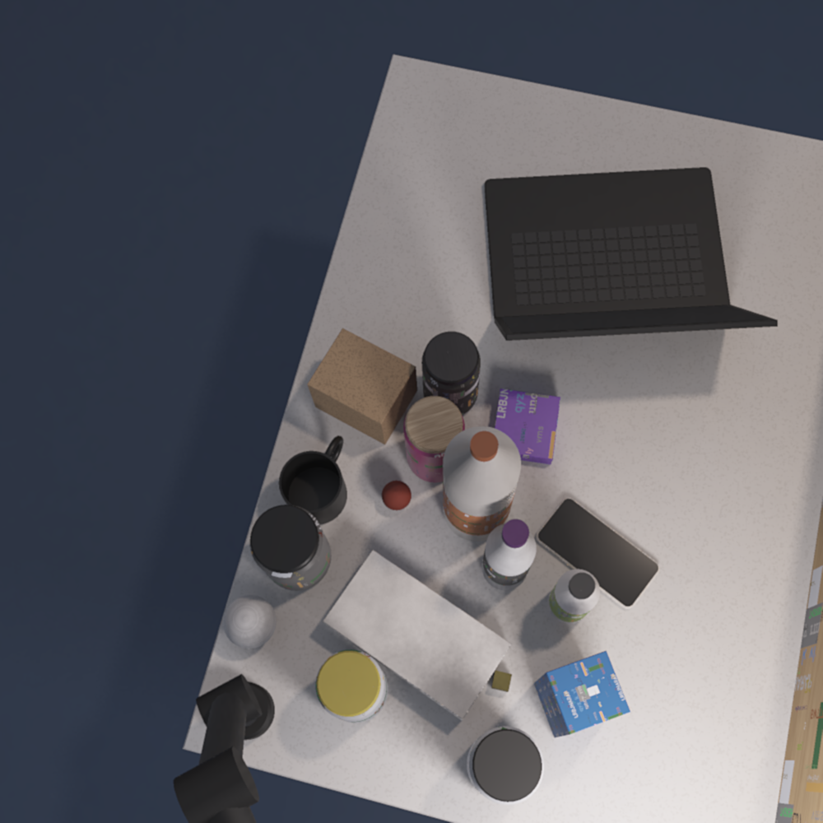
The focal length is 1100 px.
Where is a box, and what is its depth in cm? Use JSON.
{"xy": [417, 634], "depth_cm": 136.5}
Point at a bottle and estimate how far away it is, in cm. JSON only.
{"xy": [509, 555], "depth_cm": 126.3}
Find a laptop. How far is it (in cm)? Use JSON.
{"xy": [608, 255], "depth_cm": 155.2}
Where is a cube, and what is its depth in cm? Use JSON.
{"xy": [501, 681], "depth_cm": 137.0}
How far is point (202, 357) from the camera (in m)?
2.393
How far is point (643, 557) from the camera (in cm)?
142.6
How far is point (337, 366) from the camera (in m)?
1.422
